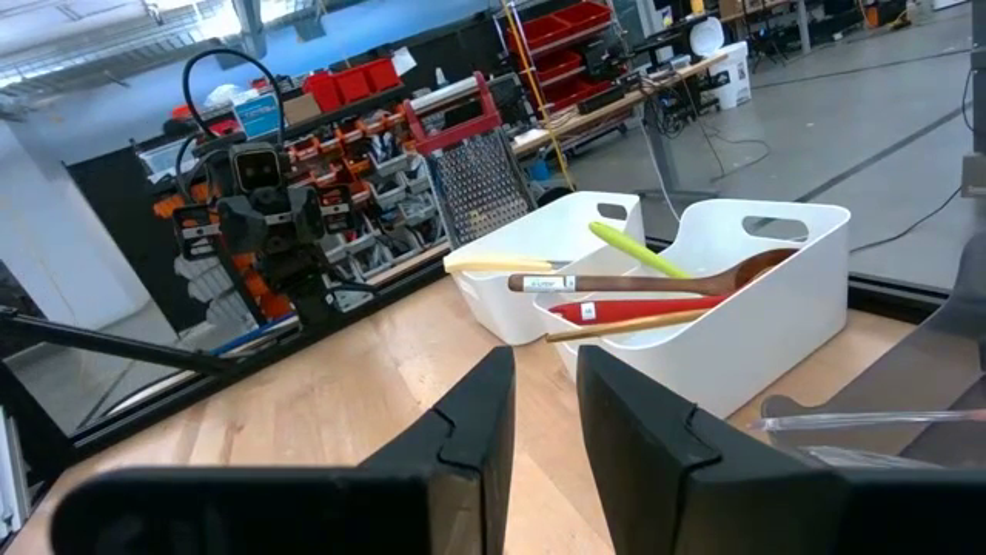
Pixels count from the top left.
Q1. How far is the dark wooden spoon from my fingertips? Answer in centimeters. Just the number.
A1. 30.3

